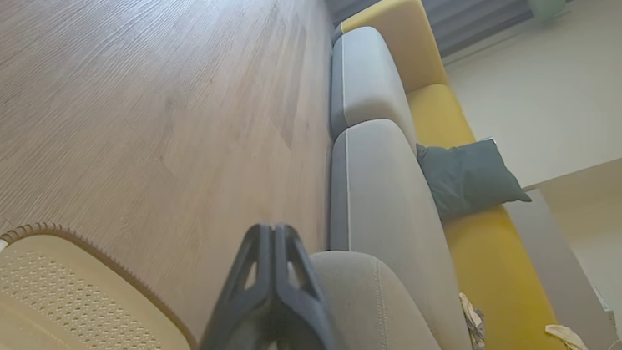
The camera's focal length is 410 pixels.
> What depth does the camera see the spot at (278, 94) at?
1.54 metres, roughly.
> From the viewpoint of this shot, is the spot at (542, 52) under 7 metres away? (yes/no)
yes
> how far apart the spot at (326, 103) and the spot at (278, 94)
Roughly 0.66 metres.
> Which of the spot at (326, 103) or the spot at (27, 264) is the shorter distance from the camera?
It's the spot at (27, 264).
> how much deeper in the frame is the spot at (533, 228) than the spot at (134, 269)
Estimated 1.38 metres.
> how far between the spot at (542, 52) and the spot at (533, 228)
Best guess: 1.62 metres.
